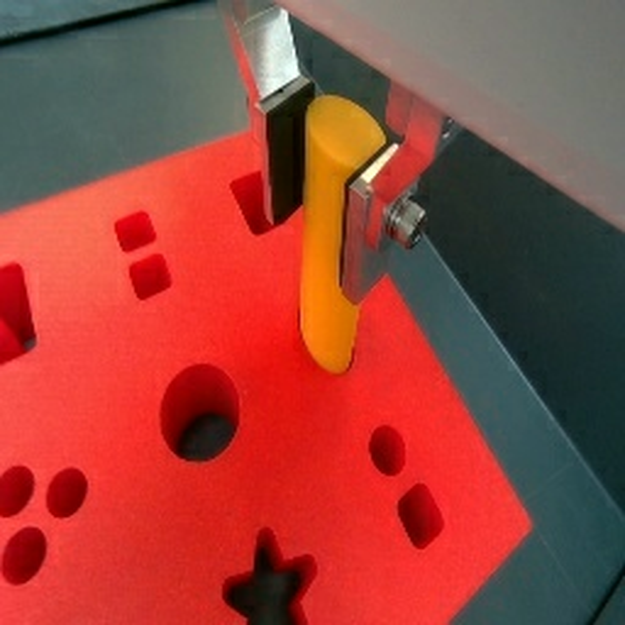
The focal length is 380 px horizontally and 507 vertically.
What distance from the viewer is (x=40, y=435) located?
15.9cm

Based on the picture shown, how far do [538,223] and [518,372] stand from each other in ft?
0.260

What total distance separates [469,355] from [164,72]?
1.019 ft

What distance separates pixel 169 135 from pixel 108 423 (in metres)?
0.204

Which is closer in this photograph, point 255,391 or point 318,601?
point 318,601

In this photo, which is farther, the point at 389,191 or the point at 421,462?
the point at 421,462

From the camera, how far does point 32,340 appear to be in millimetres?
221

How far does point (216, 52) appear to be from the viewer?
35.8cm

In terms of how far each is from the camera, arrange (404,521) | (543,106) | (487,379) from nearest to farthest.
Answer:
1. (543,106)
2. (404,521)
3. (487,379)

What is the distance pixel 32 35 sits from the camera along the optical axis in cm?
32.8

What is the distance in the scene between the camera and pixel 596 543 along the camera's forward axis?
0.747 ft

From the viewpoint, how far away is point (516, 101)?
0.062 m

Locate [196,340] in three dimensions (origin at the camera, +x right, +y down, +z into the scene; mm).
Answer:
(-54, 10, 187)

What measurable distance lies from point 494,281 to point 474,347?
0.125 ft

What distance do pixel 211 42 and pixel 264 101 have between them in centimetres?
28.7

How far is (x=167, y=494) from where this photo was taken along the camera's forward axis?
15.8 centimetres

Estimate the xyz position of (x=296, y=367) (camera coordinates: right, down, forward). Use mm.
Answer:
(-4, 21, 190)

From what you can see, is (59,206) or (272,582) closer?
(272,582)

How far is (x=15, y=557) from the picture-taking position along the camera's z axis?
14.6 centimetres

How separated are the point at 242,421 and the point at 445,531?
3.87 inches

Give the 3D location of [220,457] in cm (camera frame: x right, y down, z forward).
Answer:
(-3.7, 4.8, 16.7)

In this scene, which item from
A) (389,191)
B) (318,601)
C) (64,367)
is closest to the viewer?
(389,191)

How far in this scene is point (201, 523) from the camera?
0.511 feet
